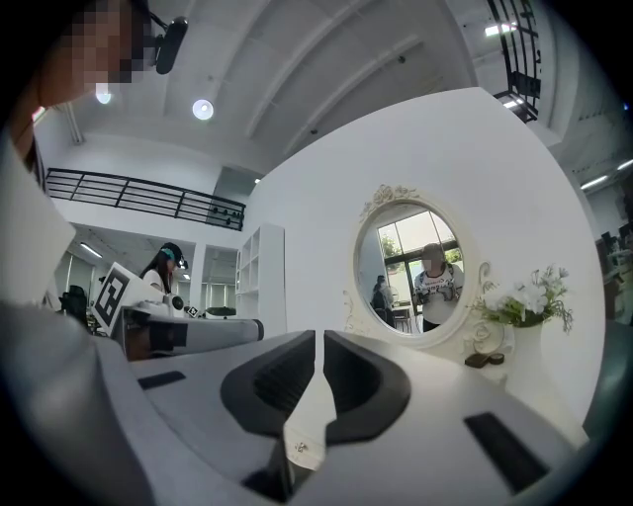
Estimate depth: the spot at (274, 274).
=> Roughly 1.239 metres.
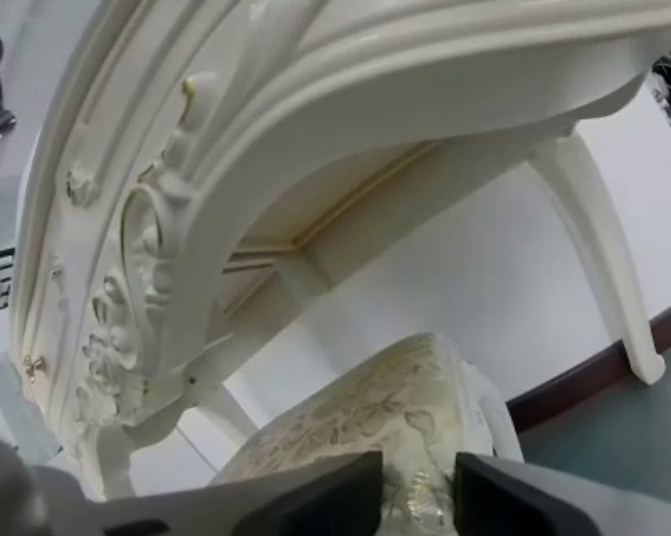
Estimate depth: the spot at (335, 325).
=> Roughly 0.594 metres.
